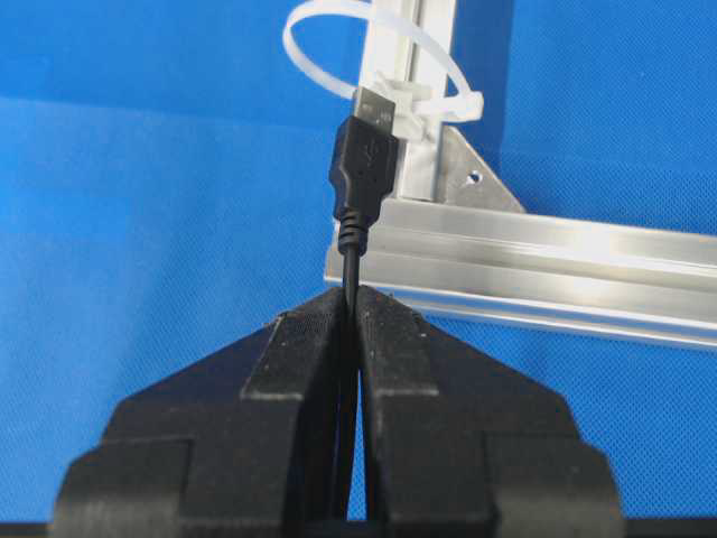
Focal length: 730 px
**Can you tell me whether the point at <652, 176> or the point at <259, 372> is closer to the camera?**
the point at <259, 372>

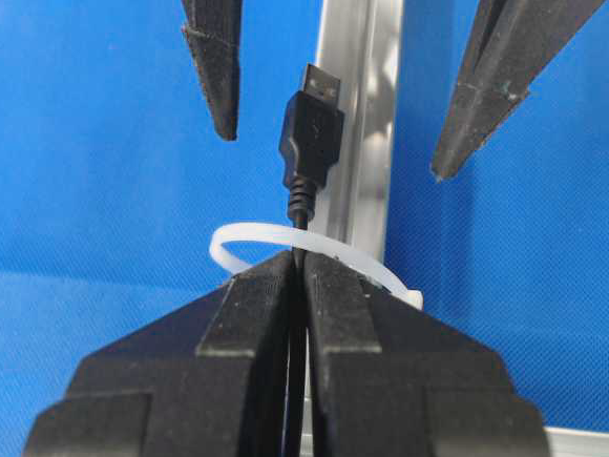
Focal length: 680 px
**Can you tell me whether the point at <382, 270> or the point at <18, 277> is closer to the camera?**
the point at <382, 270>

